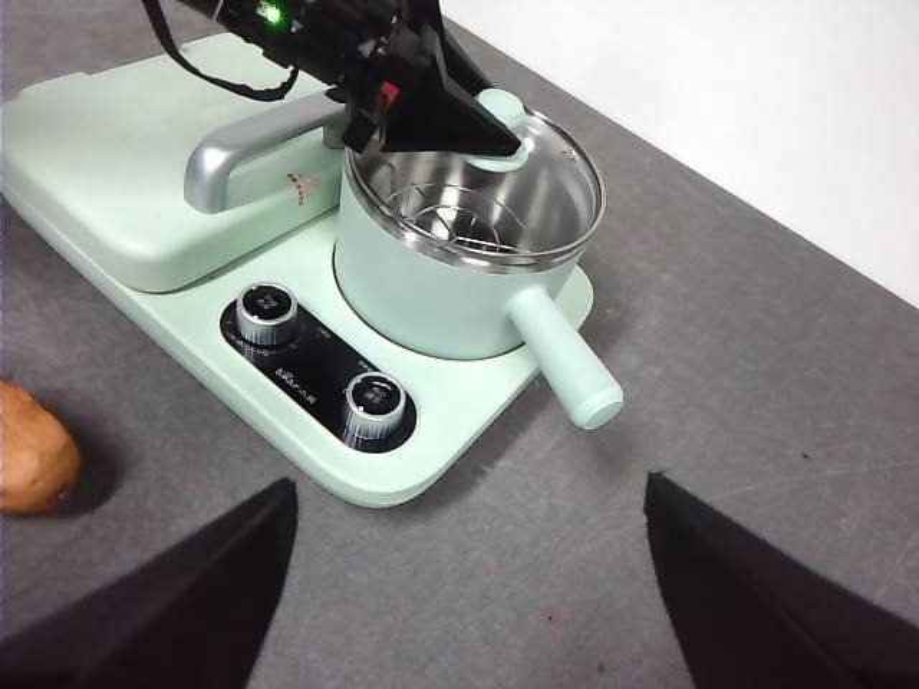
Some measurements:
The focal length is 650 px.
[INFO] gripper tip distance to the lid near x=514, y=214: 336 mm.
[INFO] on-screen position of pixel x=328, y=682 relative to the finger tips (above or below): Below.
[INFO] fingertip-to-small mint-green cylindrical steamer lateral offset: Left: 8 mm.
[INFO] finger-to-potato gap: 284 mm.
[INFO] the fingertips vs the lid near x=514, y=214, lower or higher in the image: Lower.
